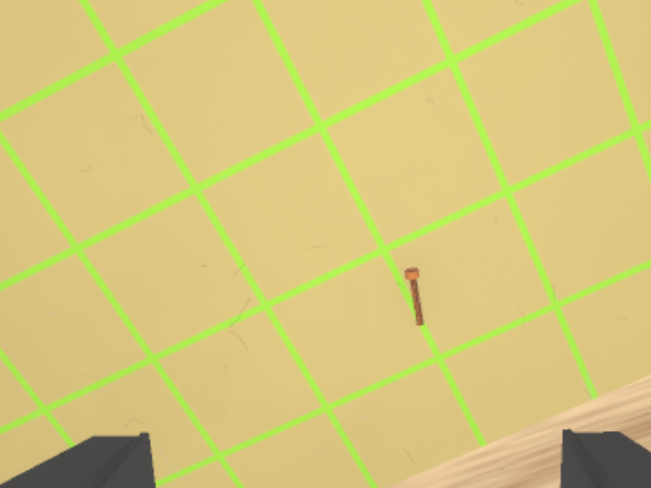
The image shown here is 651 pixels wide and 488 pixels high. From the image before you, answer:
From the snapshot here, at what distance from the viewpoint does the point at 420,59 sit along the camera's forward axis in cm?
17.7

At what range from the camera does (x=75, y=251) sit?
0.210m

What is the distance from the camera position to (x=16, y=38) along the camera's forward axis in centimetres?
18.9

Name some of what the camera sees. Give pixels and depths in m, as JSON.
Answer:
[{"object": "bolt", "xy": [416, 299], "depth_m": 0.198}]

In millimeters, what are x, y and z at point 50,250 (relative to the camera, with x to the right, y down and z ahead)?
(-103, 2, 211)

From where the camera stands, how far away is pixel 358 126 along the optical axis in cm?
18.5

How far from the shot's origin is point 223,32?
181mm

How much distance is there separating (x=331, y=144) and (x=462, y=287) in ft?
0.251

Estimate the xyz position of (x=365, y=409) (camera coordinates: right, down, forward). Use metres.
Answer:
(0.019, 0.071, 0.218)

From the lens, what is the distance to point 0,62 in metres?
0.192

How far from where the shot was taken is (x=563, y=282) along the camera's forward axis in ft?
0.637

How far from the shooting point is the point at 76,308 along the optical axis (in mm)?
217

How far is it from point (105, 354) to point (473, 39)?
189 millimetres
